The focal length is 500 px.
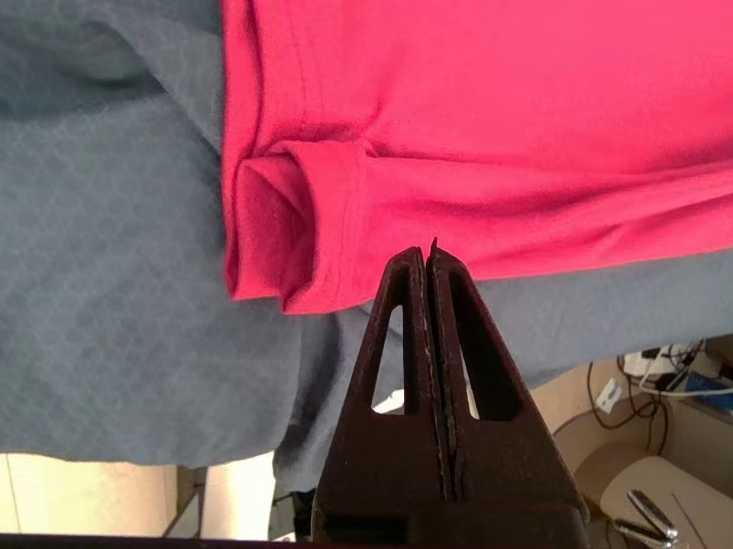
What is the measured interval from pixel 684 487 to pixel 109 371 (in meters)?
1.346

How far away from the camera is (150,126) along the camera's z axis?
0.532ft

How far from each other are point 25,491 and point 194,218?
0.764 m

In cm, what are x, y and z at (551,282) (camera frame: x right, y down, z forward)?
(10.6, 0.5, 28.1)

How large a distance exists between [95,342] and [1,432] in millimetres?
75

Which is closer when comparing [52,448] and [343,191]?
[343,191]

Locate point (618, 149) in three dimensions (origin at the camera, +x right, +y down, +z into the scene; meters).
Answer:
(0.129, -0.064, 0.251)

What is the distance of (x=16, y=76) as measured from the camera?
0.491ft

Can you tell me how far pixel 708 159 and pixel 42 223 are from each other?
32.5 cm

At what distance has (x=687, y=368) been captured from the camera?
1357 millimetres

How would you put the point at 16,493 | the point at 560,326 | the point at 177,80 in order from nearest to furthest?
1. the point at 177,80
2. the point at 560,326
3. the point at 16,493

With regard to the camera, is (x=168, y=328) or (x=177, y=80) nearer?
(x=177, y=80)

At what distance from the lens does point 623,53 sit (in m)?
0.239

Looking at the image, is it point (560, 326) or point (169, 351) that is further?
point (560, 326)

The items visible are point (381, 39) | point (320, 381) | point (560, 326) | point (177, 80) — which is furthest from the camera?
point (560, 326)

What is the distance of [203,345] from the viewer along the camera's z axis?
19.5 centimetres

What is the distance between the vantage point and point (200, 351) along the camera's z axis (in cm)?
19.5

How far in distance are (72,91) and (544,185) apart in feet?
0.604

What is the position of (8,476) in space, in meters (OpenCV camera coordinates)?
(-0.505, 0.285, 0.703)

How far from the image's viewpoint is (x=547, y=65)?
0.224 meters

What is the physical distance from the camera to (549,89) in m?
0.228

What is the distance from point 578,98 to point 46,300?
0.241m

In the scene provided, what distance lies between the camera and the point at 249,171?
16.6cm
